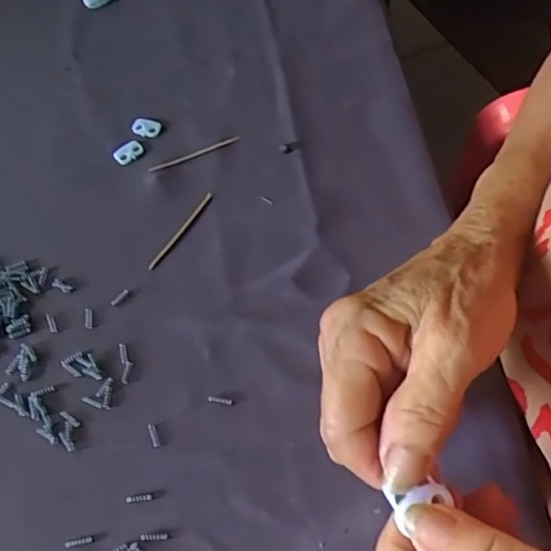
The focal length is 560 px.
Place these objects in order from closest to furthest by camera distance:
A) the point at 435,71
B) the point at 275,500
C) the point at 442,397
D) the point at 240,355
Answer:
the point at 442,397
the point at 275,500
the point at 240,355
the point at 435,71

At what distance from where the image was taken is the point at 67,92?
398mm

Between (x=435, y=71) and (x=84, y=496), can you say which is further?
(x=435, y=71)

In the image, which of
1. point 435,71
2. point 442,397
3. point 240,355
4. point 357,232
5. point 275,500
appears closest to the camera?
point 442,397

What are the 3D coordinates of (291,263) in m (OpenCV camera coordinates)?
(0.009, -0.007, 0.324)

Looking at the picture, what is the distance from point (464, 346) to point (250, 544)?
138 millimetres

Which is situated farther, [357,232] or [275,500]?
[357,232]

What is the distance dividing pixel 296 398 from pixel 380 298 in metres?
0.092

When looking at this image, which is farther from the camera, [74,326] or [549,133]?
[74,326]

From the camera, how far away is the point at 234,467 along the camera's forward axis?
0.272 metres

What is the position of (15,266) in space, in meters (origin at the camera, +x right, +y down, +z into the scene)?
(-0.151, -0.005, 0.327)

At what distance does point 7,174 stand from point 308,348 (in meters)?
0.229

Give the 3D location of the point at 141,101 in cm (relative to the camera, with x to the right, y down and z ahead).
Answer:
(-9.2, -11.9, 38.5)

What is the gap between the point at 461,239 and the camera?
0.234 m

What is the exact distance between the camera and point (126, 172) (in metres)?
0.360

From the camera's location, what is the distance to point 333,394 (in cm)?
21.0

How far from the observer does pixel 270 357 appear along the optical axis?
0.972ft

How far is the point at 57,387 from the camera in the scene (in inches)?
11.59

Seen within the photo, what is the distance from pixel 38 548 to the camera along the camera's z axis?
25.9 centimetres

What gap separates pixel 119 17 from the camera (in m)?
0.428

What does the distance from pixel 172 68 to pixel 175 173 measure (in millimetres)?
89

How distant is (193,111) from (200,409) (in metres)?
0.202

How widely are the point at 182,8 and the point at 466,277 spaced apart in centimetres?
31.4
